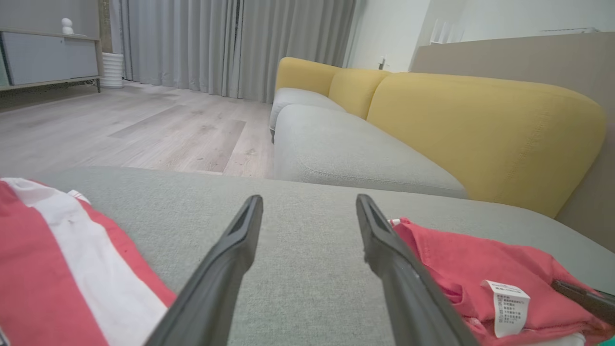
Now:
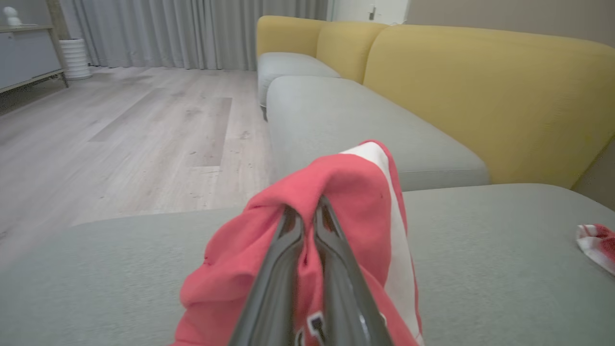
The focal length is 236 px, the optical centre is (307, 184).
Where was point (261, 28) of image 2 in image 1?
[282, 67]
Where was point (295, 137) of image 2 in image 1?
[293, 144]
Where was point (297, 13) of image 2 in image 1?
[316, 59]
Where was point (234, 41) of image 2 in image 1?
[256, 76]
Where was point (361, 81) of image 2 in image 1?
[365, 118]
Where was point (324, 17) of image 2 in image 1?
[340, 65]
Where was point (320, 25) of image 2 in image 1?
[335, 70]
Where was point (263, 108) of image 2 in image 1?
[272, 132]
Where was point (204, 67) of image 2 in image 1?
[226, 95]
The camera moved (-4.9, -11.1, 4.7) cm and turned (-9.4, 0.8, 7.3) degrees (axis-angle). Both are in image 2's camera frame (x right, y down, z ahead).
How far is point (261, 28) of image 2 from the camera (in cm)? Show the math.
In image 1: (282, 67)
Lens distortion: small
Without the rotation = (282, 67) rotated by (9.4, -0.8, -7.3) degrees = (257, 19)
Disparity in y = 19 - 28 = -9 px, too small to triangulate
Depth by eye ≈ 233.6 cm
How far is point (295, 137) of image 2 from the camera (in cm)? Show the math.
In image 1: (293, 144)
Lens distortion: small
Without the rotation = (293, 144) rotated by (9.4, -0.8, -7.3) degrees = (281, 105)
Disparity in y = 105 - 137 = -32 px
Pixels from centre = 105 - 184 = -79 px
Depth = (focal length × move down - pixels from centre × move ahead) / disparity = (236 × (-11.1) - (-79) × 4.7) / (-32) = (-2619.6 - (-371.3)) / (-32) = -2248.3 / (-32) = 70.3 cm
